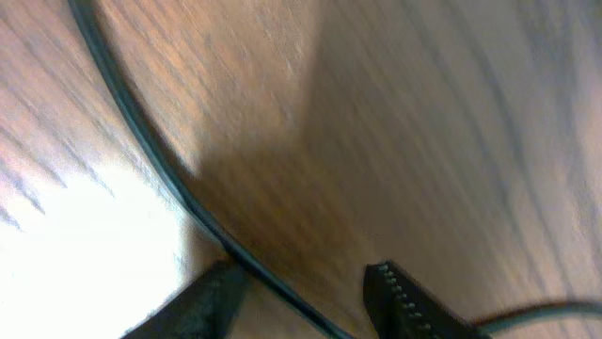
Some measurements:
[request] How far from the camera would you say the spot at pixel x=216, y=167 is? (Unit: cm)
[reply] 10 cm
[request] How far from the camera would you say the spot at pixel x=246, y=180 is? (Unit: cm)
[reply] 10 cm
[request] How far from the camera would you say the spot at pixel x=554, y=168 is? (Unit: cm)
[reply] 13 cm
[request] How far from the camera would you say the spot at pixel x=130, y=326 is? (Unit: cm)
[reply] 10 cm
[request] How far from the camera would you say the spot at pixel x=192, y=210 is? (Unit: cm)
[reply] 10 cm
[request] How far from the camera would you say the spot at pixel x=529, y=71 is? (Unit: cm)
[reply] 12 cm
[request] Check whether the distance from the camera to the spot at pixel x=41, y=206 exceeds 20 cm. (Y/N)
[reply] N
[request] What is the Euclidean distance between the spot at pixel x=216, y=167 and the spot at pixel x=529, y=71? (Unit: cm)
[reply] 13 cm
